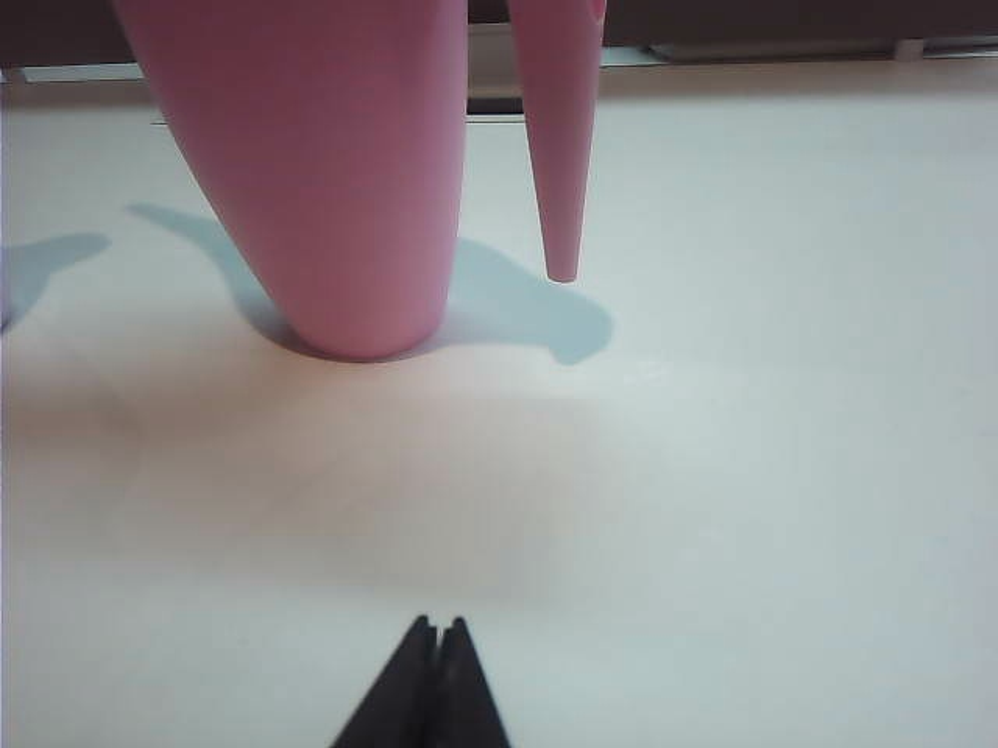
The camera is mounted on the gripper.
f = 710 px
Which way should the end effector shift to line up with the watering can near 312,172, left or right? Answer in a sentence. With the gripper as reference, the watering can near 312,172 sits to the left.
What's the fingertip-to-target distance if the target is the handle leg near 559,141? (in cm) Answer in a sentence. From the end effector fingertips to the handle leg near 559,141 it is 20.2 cm.
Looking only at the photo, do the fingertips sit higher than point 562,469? No.
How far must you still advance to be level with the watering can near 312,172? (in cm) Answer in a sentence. Along where the gripper points, the separation between its tips and the watering can near 312,172 is 17.8 cm.
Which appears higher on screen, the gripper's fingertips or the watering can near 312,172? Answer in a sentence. The watering can near 312,172 is higher in the image.
